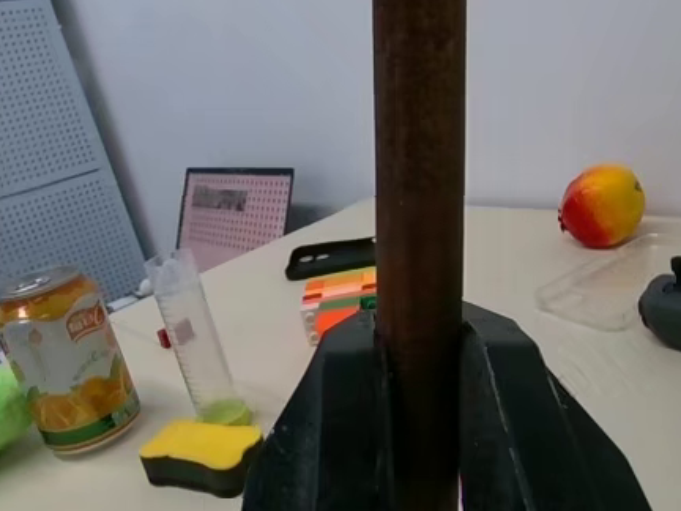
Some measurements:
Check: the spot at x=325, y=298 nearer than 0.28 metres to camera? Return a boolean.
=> false
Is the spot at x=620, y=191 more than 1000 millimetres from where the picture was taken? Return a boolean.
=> false
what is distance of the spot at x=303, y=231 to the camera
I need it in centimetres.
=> The spot at x=303, y=231 sits about 80.2 centimetres away.
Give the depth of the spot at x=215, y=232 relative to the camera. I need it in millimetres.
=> Around 1092 millimetres.
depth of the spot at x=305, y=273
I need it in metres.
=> 0.640 metres or so.
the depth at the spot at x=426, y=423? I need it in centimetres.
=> Its depth is about 8.4 centimetres.
